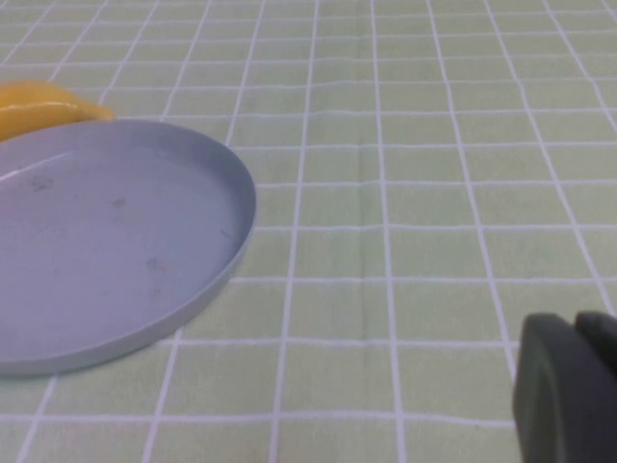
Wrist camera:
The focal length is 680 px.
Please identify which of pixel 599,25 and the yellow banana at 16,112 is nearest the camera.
The yellow banana at 16,112 is closer.
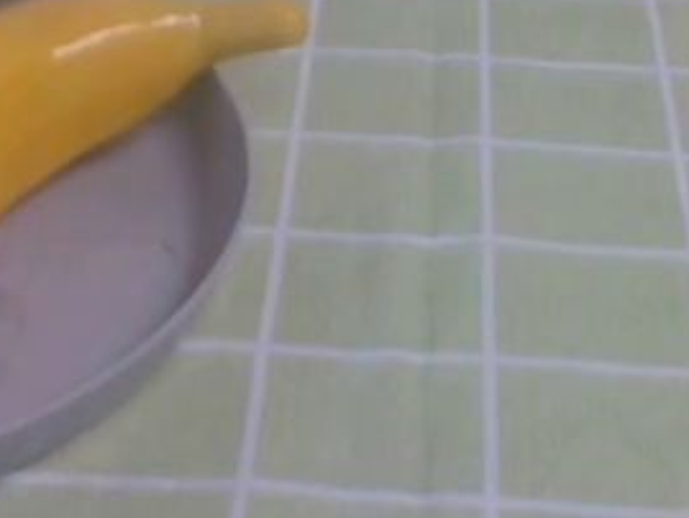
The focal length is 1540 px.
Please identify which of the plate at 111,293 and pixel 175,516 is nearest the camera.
Pixel 175,516 is closer.
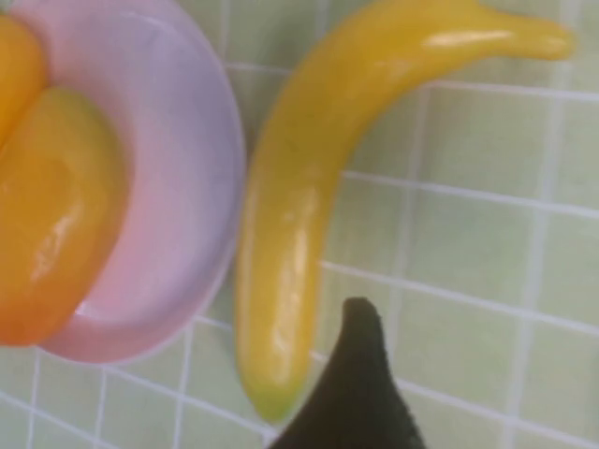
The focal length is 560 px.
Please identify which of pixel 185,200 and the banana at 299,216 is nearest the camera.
The banana at 299,216 is closer.
